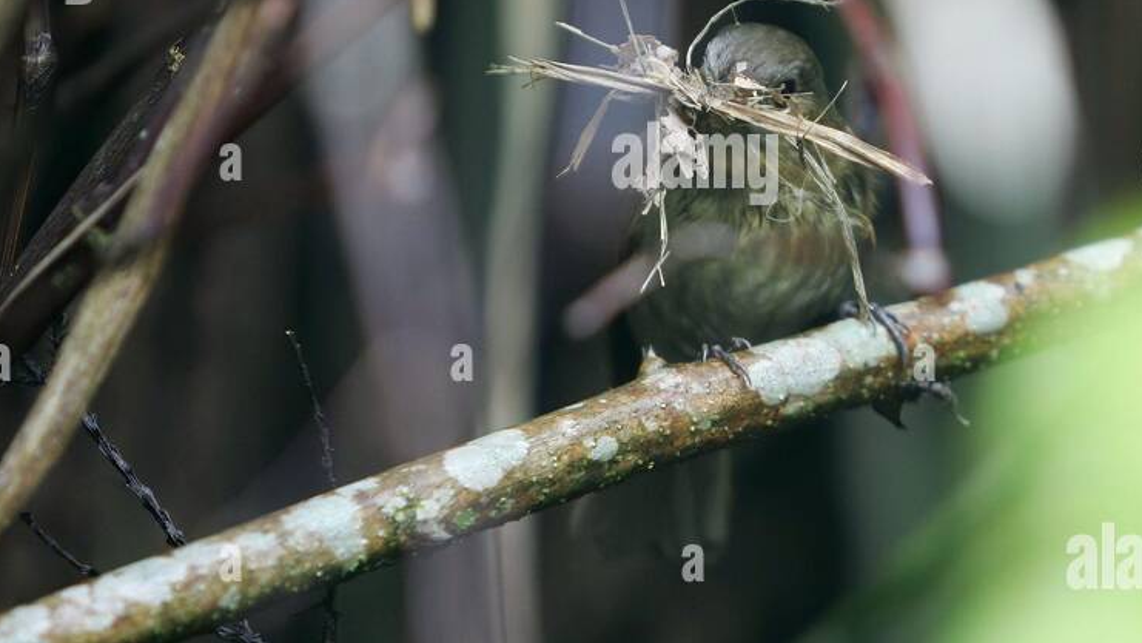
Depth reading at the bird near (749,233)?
About 35.3 centimeters.
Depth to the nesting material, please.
About 31.3 centimeters.
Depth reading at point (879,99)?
About 33.9 centimeters.
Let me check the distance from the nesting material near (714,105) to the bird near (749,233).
About 4.5 centimeters.
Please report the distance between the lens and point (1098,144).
About 35.7 centimeters.
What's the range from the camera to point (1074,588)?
About 32.6 centimeters.
